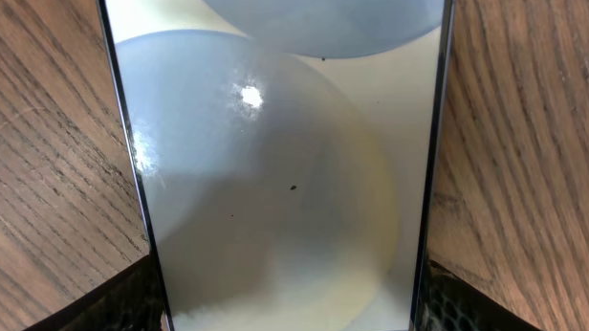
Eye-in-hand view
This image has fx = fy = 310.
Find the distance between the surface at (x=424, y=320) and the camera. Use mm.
Close to 88 mm.

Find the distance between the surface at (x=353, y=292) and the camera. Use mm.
Close to 84 mm.

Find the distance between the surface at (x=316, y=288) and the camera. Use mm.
Close to 83 mm.

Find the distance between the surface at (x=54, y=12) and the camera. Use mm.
Close to 76 mm.

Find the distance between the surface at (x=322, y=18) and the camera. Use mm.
Close to 64 mm.

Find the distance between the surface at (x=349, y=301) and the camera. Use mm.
Close to 85 mm.

